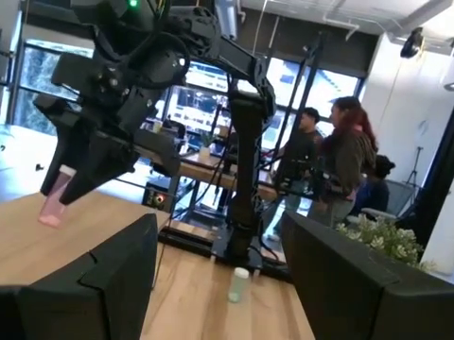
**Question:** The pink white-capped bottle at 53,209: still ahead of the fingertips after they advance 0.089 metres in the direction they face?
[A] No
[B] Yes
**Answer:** B

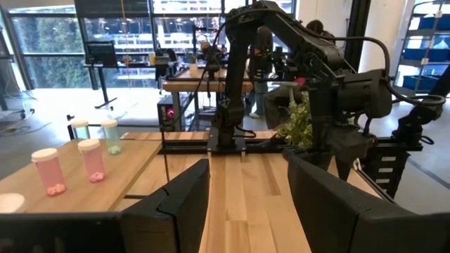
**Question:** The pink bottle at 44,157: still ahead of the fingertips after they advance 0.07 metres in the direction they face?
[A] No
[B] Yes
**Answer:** B

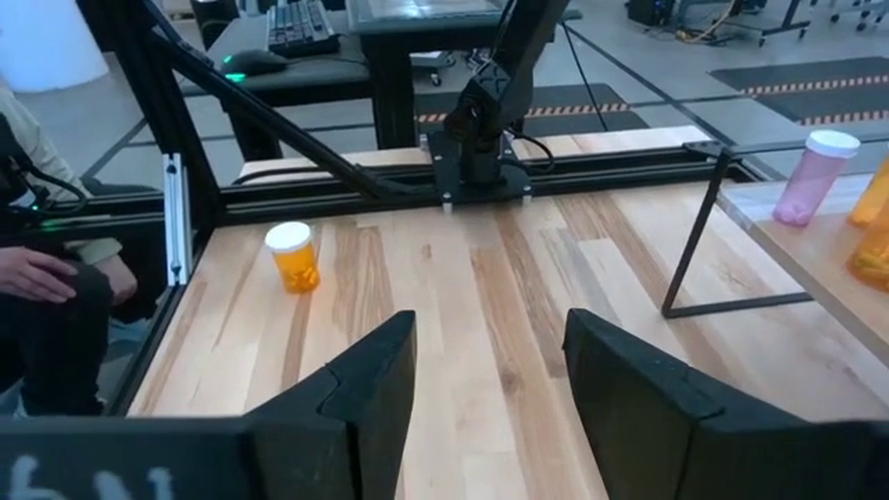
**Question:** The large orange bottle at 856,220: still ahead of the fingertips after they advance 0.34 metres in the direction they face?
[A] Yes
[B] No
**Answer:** B

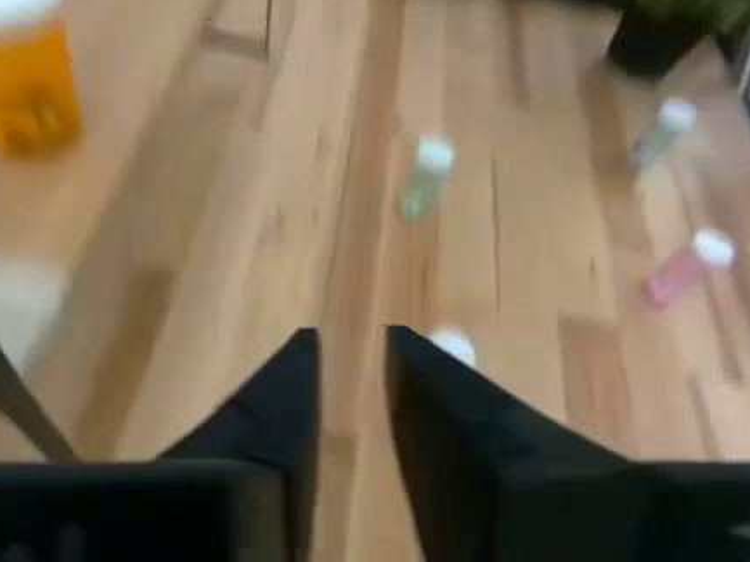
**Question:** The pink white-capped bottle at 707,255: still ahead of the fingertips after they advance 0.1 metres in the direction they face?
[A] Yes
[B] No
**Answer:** A

